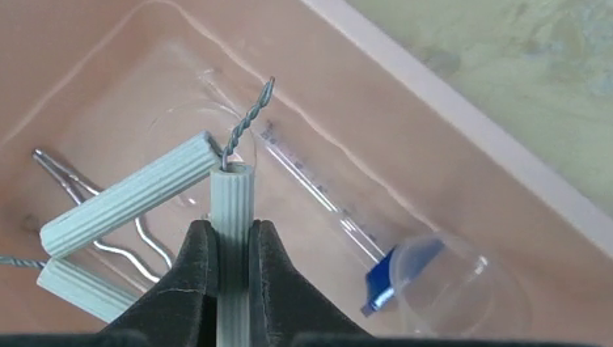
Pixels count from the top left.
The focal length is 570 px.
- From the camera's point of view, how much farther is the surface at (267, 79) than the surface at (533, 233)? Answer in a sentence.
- From the camera, the surface at (267, 79) is more distant than the surface at (533, 233) by 0.082 m.
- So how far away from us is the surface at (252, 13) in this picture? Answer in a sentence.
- The range from the camera to the surface at (252, 13) is 0.256 m.
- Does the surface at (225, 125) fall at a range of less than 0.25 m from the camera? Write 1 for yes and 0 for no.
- 0
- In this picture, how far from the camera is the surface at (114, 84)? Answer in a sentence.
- In camera coordinates, the surface at (114, 84) has a depth of 0.343 m.
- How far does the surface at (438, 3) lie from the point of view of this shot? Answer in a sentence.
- The depth at the surface at (438, 3) is 0.380 m.
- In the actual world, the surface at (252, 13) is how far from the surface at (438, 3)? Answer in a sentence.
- The vector from the surface at (252, 13) to the surface at (438, 3) has a length of 0.170 m.
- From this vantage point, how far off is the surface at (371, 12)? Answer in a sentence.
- The surface at (371, 12) has a depth from the camera of 0.376 m.
